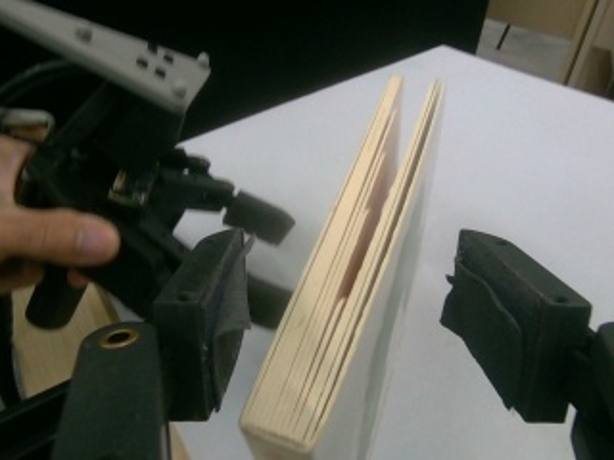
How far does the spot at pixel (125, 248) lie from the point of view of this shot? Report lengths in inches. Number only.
6.5
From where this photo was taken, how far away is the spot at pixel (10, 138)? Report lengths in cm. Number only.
19.0
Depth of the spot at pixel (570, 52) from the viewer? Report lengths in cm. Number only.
145.2
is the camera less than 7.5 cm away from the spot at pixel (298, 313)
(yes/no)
No.
